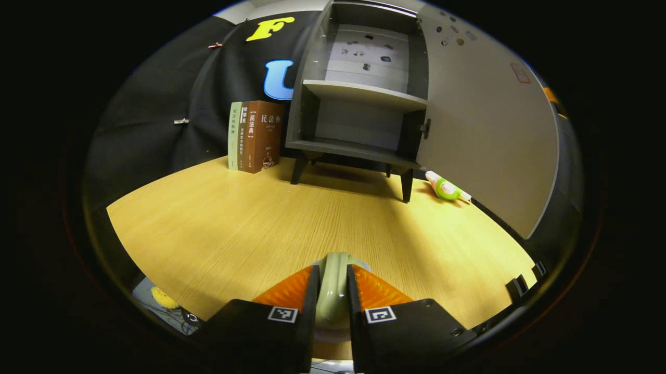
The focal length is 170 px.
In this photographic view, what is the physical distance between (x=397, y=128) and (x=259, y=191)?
552 mm

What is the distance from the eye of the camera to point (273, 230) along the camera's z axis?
25.9 cm

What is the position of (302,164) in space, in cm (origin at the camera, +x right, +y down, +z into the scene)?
(-7.9, -7.9, 44.7)

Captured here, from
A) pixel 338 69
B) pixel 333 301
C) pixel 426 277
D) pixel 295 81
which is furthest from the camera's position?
pixel 338 69

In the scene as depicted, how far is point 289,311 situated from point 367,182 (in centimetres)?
51.5

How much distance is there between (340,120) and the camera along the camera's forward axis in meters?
0.594

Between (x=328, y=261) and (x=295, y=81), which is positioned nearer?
(x=328, y=261)

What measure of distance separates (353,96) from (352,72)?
270mm

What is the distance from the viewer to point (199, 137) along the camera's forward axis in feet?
2.384

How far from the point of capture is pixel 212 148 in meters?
0.787

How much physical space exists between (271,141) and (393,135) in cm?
46.0

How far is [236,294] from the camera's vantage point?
0.431ft

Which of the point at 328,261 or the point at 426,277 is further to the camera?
the point at 426,277

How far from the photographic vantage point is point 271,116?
18.93 inches

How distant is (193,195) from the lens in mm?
306

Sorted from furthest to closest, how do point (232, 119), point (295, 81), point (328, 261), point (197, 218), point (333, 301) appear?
point (232, 119)
point (295, 81)
point (197, 218)
point (328, 261)
point (333, 301)

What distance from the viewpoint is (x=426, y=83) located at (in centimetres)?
34.4

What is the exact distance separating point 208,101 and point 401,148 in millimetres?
1069

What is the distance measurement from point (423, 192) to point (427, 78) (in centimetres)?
44.0

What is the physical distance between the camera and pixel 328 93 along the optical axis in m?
0.433

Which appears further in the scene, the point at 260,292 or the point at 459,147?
the point at 459,147

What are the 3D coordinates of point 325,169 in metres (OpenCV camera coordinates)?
(-0.023, -0.089, 0.626)

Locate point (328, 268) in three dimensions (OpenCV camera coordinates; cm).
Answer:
(-0.3, 7.5, 12.5)
